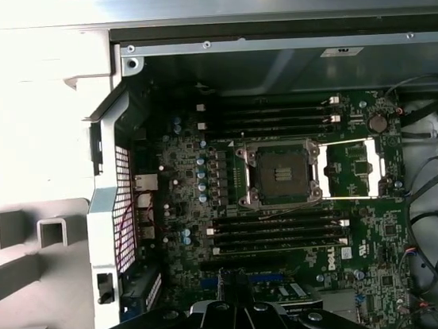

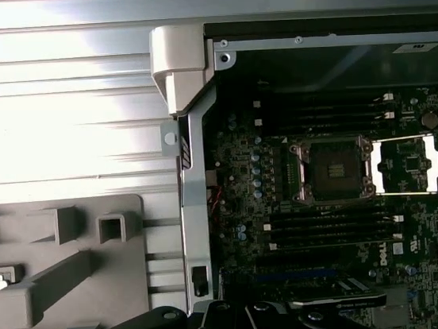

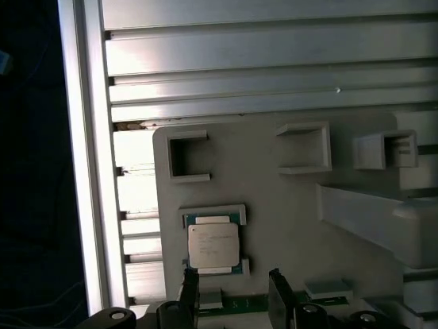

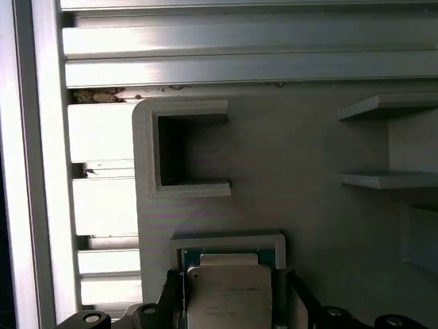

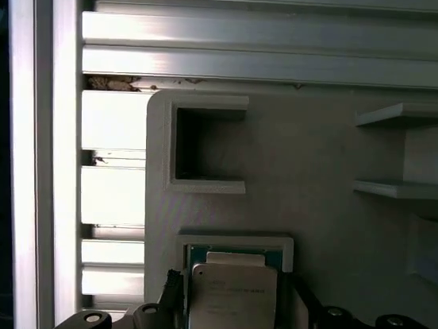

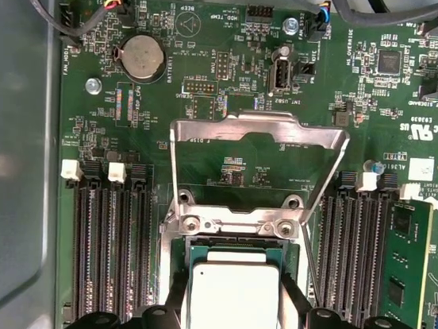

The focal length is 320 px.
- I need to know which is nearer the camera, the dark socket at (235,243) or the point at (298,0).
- the point at (298,0)
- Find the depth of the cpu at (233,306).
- roughly 15.0 cm
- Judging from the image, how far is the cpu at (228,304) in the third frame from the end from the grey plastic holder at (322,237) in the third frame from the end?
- roughly 6.1 cm
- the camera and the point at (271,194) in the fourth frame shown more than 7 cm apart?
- yes
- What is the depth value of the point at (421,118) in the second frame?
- roughly 36.3 cm
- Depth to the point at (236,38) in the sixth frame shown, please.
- roughly 16.0 cm
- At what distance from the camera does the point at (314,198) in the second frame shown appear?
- roughly 35.6 cm
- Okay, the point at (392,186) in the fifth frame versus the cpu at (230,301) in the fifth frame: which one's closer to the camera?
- the point at (392,186) in the fifth frame
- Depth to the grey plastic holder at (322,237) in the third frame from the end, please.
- roughly 16.7 cm
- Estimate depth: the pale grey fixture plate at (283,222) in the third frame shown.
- roughly 28.0 cm
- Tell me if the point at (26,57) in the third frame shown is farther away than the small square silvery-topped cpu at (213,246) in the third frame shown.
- yes
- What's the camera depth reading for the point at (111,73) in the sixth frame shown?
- roughly 15.7 cm
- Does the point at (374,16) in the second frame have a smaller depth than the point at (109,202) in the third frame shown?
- yes
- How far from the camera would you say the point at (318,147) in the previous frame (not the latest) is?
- roughly 16.3 cm
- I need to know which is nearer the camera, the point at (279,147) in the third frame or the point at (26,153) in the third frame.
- the point at (279,147) in the third frame
